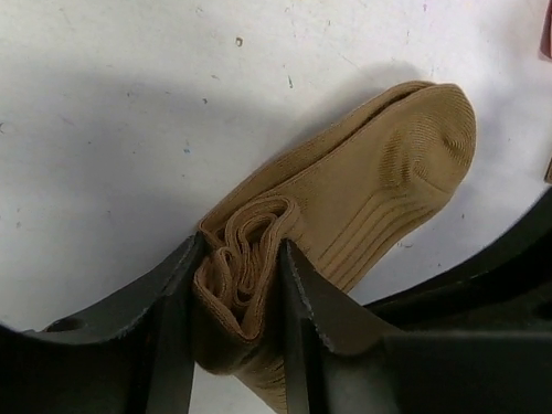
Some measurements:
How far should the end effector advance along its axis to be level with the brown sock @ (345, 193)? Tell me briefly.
Estimated 3.0 cm.

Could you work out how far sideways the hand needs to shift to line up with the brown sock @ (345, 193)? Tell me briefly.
4.0 cm to the right or so.

